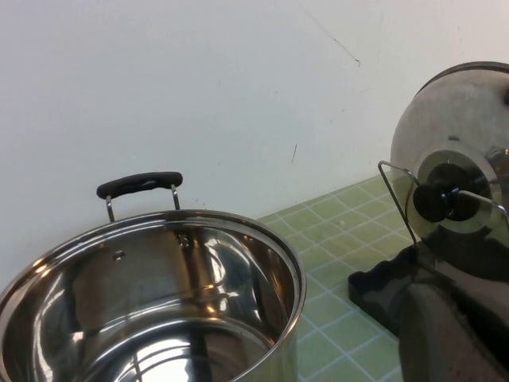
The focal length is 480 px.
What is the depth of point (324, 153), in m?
0.72
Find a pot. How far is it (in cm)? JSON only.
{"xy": [179, 294], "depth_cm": 48.2}
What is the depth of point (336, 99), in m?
0.69
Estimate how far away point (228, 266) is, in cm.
45.8
